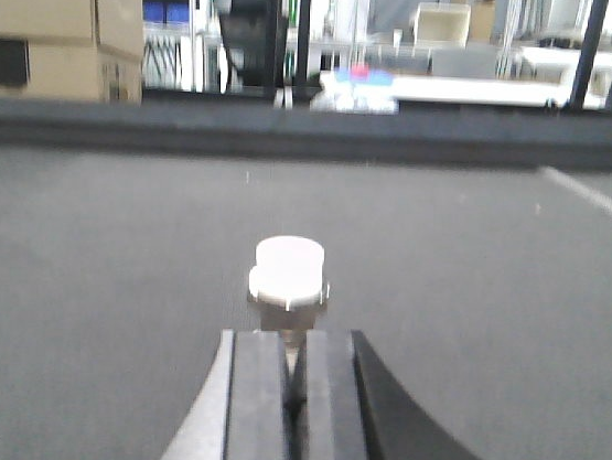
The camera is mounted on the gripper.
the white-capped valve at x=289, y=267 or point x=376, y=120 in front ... the white-capped valve at x=289, y=267
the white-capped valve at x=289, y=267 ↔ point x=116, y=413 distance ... 14.5 cm
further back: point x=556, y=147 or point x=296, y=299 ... point x=556, y=147
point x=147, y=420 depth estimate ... 33.5 cm
